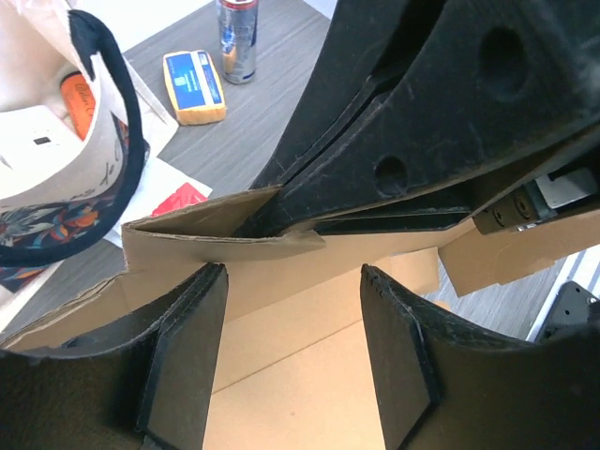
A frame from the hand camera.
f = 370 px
Fingertips to the red card at (186, 196), what's the distance (mm)? Digits only.
357
